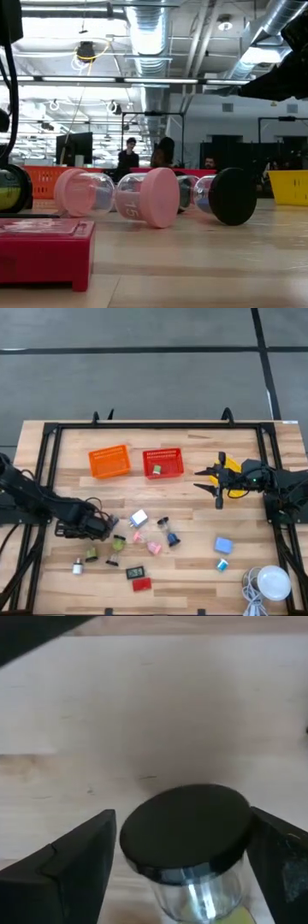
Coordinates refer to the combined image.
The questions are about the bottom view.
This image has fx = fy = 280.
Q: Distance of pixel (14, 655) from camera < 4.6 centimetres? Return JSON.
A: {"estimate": false}
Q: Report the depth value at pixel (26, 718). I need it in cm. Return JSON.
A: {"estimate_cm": 10.7}
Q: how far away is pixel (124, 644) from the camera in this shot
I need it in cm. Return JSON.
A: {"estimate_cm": 9.4}
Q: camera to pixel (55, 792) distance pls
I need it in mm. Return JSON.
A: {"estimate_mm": 121}
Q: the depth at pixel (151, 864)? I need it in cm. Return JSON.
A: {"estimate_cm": 8.3}
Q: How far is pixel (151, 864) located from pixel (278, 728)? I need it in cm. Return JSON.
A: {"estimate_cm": 6.8}
